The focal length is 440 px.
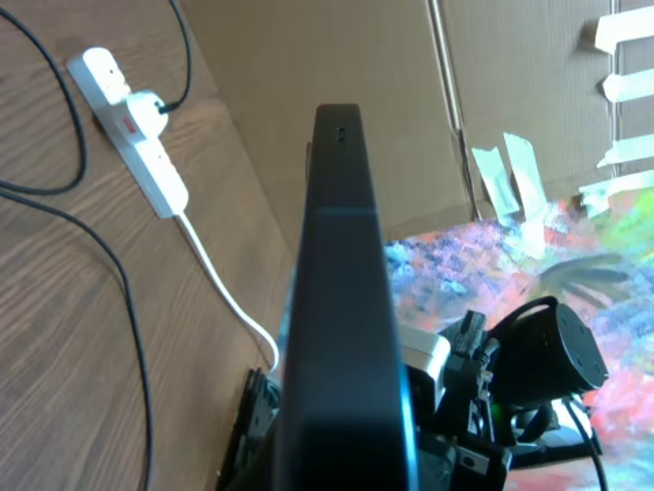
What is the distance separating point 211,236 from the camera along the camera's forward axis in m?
0.71

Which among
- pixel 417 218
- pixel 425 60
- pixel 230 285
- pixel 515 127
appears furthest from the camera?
pixel 417 218

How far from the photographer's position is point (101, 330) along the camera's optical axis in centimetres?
44.2

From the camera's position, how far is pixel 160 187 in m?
0.56

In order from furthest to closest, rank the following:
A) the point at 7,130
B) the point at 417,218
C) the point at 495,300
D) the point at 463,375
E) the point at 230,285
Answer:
the point at 495,300 → the point at 417,218 → the point at 230,285 → the point at 7,130 → the point at 463,375

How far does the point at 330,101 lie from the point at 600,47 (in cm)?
52.5

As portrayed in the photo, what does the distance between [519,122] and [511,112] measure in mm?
28

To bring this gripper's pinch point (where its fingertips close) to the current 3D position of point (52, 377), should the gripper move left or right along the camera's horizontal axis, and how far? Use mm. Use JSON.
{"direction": "left", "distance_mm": 233}

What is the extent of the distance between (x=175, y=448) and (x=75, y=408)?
0.483 feet

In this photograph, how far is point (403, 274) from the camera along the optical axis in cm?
112.0

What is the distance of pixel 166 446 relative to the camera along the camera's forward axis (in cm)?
48.6

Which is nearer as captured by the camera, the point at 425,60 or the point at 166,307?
the point at 166,307

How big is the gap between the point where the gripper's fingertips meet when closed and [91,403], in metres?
0.40

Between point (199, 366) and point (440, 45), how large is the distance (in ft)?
2.30

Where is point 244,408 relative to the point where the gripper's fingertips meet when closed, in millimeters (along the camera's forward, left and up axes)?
(566, 125, -208)

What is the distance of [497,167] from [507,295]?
36.8 centimetres

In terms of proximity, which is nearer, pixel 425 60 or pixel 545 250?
pixel 425 60

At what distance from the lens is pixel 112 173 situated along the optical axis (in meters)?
0.52

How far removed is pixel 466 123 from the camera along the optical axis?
0.90 meters

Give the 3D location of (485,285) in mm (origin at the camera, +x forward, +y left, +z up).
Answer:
(1122, -409, -103)

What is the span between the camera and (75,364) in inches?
15.82

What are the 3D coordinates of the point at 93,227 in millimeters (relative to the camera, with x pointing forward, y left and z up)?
(467, 242, 19)

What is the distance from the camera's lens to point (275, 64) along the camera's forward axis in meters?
0.87

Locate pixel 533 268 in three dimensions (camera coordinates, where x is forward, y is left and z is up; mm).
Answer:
(1086, -518, -56)

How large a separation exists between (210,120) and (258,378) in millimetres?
466

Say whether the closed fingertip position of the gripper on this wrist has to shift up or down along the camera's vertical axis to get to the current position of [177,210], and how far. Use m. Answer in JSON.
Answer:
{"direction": "up", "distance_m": 0.079}

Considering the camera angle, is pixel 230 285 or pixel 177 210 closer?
pixel 177 210
